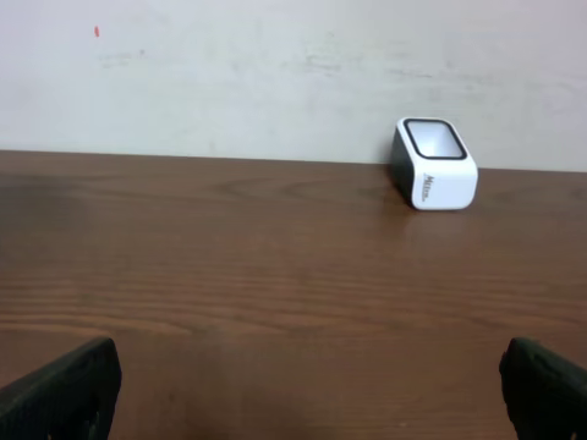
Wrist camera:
Can you tell how far pixel (307, 169) is from the camera?
About 59.4 centimetres.
How much extra distance from the camera does pixel (341, 58) have compared with pixel (263, 319)?
Estimated 20.2 centimetres.
Need depth of pixel (332, 67) from the camera.
Looks like 54.1 centimetres.
From this vantage point, how far off is pixel (51, 23)?
It's roughly 48.5 centimetres from the lens.
How far away does pixel (207, 161) sit from the point where this was shot?
Depth: 58.7 centimetres.
Give me the range from the camera to pixel (99, 49).
Pixel (99, 49) sits about 50.3 centimetres away.
